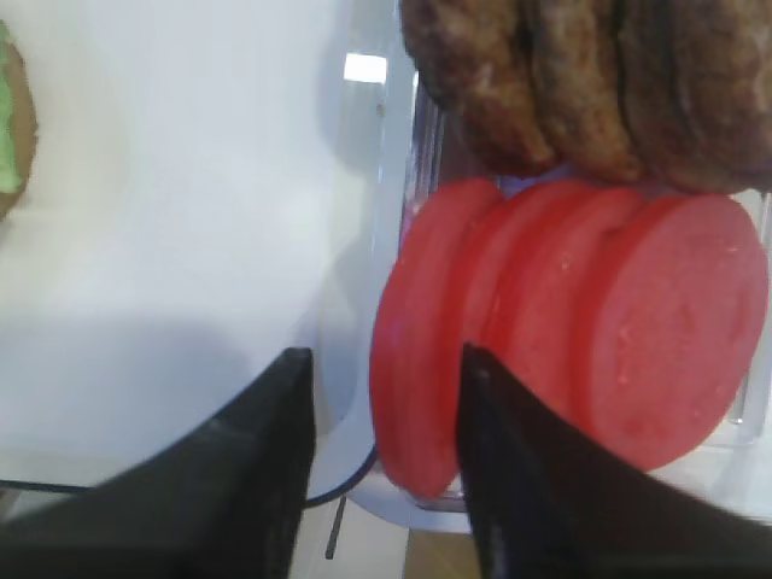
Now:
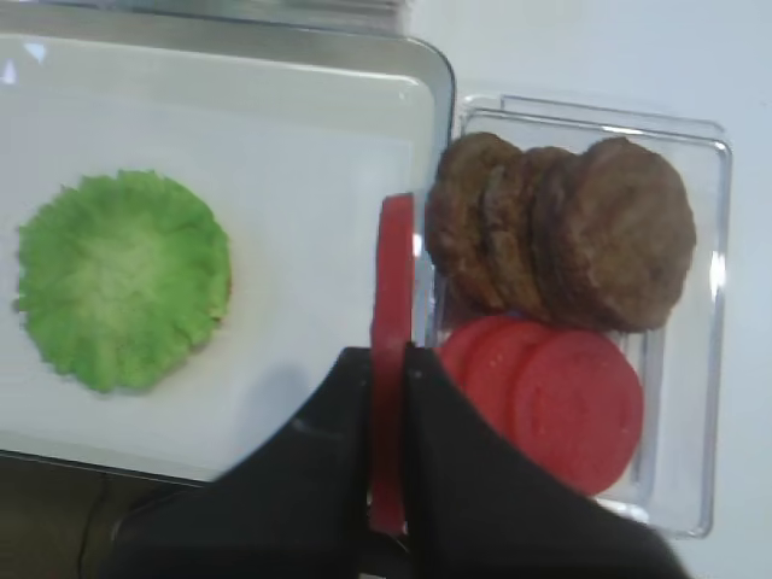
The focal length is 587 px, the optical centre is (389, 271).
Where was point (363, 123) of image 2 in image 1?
out of view
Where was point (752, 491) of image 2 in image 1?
out of view
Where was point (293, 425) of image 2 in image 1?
on the gripper
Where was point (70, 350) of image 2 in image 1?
out of view
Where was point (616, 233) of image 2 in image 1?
out of view
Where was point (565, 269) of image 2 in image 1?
[703, 77]
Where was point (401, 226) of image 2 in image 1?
moved
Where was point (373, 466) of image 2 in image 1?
on the gripper
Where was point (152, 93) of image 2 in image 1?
out of view
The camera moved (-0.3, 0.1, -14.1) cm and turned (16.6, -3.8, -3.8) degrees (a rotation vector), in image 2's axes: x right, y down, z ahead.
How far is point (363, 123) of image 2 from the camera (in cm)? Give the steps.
Same point in image 1: out of view, so can't triangulate
Estimated depth ≈ 34.9 cm
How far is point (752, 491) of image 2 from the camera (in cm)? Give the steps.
Same point in image 1: out of view, so can't triangulate
Estimated depth ≈ 31.2 cm
